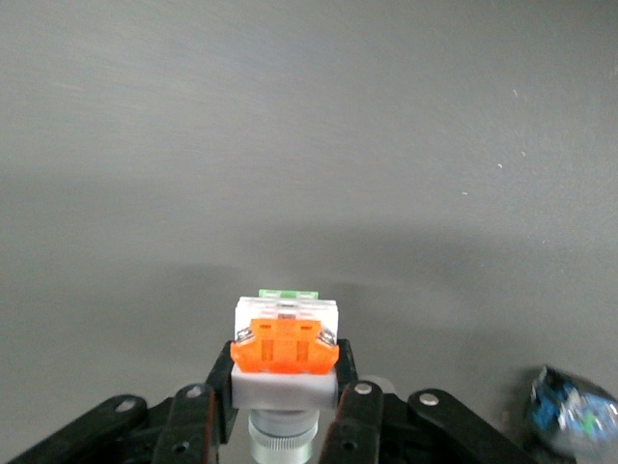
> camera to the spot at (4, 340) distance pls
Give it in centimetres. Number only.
22
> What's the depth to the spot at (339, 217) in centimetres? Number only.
21
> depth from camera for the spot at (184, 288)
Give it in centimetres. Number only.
22
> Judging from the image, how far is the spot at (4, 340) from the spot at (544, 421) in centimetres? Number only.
33
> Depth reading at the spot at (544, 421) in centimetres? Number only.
22
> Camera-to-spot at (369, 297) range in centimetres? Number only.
22
